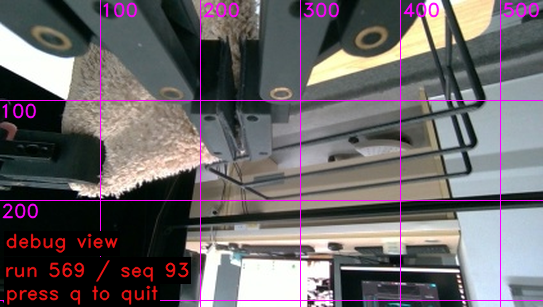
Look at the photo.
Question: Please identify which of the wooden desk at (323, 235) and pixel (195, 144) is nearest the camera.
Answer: Pixel (195, 144).

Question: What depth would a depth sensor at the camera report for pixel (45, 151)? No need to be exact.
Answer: 13cm.

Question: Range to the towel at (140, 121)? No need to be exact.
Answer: 15cm.

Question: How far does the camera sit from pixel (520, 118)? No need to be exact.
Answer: 114cm.

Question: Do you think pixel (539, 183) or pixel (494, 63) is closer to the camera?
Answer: Pixel (539, 183).

